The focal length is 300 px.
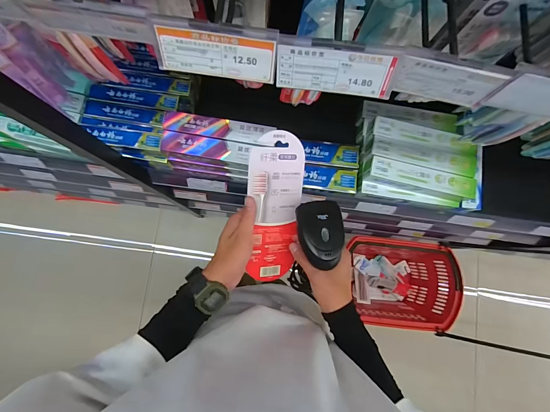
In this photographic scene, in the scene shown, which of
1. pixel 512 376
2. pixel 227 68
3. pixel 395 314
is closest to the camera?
pixel 227 68

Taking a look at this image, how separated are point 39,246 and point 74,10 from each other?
1.824 m

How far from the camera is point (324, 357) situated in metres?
0.373

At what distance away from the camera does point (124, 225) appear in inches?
73.51

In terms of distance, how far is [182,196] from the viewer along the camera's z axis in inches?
35.70

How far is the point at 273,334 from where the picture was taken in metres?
0.374

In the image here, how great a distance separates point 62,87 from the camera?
19.09 inches

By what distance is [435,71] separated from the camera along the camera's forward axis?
0.815 ft

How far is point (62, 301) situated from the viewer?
5.678 ft

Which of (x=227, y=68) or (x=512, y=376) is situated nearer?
(x=227, y=68)

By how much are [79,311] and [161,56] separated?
2042mm

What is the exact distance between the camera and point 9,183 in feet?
3.848

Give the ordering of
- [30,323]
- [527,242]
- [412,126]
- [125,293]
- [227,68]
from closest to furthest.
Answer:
1. [227,68]
2. [412,126]
3. [527,242]
4. [30,323]
5. [125,293]

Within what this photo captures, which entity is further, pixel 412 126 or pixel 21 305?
pixel 21 305

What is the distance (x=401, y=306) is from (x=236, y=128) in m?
1.119

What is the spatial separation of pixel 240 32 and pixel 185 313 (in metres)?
0.322

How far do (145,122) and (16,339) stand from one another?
1.645 m

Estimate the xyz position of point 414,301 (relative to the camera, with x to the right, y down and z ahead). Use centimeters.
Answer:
(61.1, 41.8, 132.9)

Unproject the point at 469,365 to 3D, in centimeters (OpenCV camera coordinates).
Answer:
(94.8, 78.0, 147.5)

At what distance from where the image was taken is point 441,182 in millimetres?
637

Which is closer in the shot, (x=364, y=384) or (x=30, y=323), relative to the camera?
(x=364, y=384)

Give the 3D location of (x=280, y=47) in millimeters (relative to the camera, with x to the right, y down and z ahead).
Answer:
(4, -128, 244)

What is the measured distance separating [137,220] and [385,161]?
172.6 centimetres
